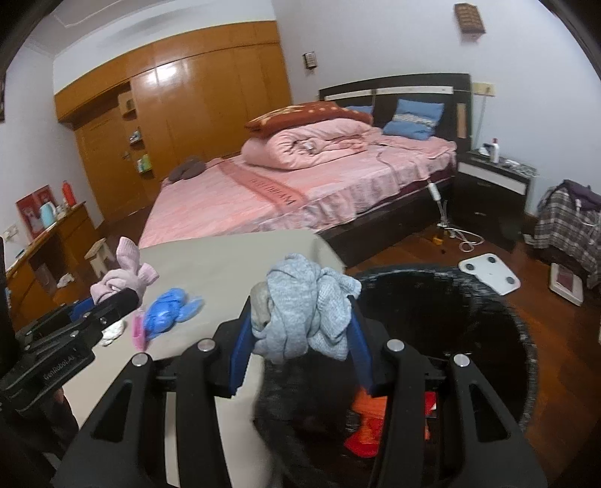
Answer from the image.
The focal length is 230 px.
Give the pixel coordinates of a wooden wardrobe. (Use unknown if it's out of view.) (180, 105)
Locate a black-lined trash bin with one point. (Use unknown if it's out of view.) (488, 300)
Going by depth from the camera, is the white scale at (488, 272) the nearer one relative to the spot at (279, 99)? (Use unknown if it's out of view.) yep
